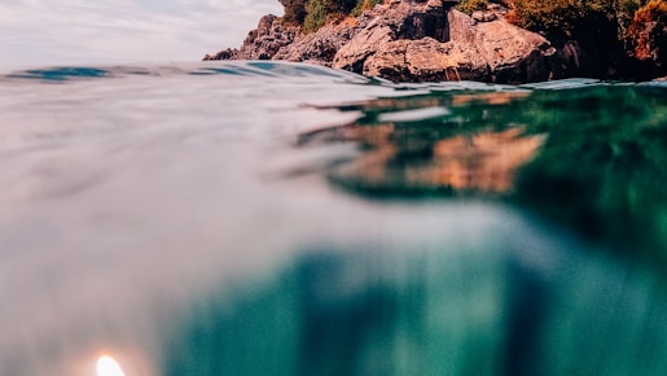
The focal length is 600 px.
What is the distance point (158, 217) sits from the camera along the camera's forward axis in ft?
19.1

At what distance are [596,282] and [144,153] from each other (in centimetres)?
465

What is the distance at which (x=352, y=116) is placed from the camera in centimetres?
804

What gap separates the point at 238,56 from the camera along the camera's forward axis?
129 ft

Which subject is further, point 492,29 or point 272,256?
point 492,29

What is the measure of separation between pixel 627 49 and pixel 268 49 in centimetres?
2186

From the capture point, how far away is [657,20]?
21156 mm

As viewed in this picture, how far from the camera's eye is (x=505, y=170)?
6554 millimetres

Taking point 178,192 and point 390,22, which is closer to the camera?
point 178,192

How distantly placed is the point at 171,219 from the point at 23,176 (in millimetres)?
1475

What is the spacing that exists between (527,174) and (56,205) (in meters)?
4.74

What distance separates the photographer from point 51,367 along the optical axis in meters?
4.96

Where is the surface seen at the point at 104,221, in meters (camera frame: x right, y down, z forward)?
(-2.01, 0.27, 5.82)

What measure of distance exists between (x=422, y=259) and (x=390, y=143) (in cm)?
210

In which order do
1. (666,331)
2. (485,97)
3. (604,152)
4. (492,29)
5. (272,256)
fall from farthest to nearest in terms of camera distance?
(492,29) > (485,97) > (604,152) > (272,256) > (666,331)

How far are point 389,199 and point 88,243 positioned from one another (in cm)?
272

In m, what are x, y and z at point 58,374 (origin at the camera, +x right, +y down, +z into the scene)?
(-1.97, 1.34, 4.94)

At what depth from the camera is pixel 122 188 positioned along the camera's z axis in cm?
611

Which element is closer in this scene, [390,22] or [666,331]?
[666,331]

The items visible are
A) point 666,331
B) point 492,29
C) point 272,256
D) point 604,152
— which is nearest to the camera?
point 666,331

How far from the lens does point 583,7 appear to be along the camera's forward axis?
69.2 ft

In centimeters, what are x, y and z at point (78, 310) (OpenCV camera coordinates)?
(-196, 94, 521)

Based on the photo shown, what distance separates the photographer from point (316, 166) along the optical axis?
6.47m
